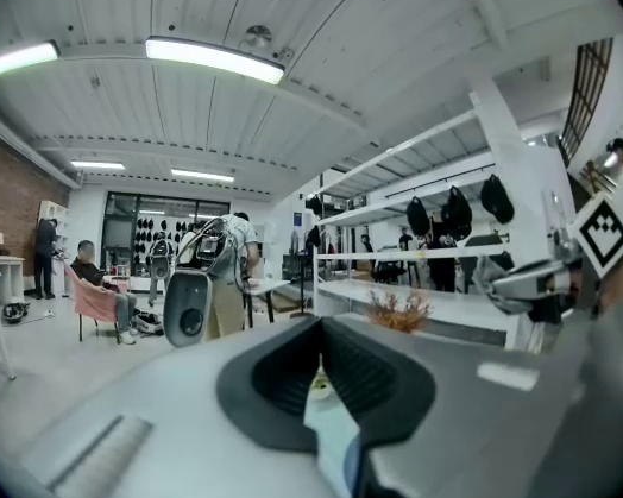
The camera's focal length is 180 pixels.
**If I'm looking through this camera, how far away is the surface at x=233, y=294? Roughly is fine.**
4 feet.

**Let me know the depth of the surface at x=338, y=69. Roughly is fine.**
It's roughly 5 feet from the lens.

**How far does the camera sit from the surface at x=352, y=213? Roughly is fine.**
Close to 6 feet.

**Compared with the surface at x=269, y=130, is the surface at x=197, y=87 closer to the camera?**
Yes

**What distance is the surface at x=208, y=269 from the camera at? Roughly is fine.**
The camera is 3 feet from the surface at x=208, y=269.

